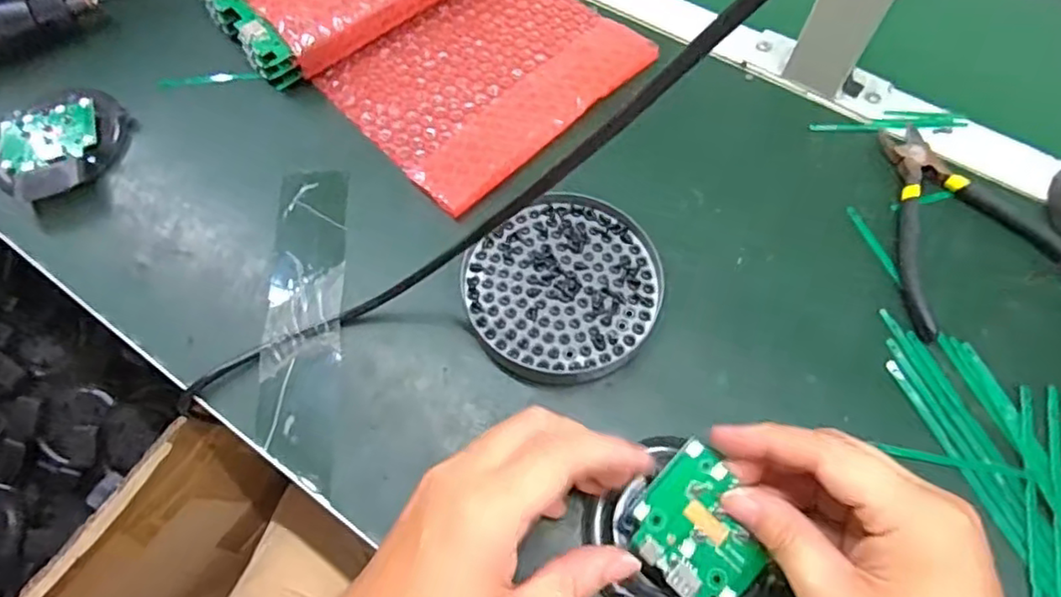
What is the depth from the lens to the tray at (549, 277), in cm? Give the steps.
Edge pixels: (460, 288), (664, 288)
Real size across the view ≈ 12.0 cm
Size in pixels = 664 - 460 = 204 px
Focal length ≈ 630 px
Depth = focal length · real size / size in pixels = 630 · 12.0 / 204 = 37.1 cm
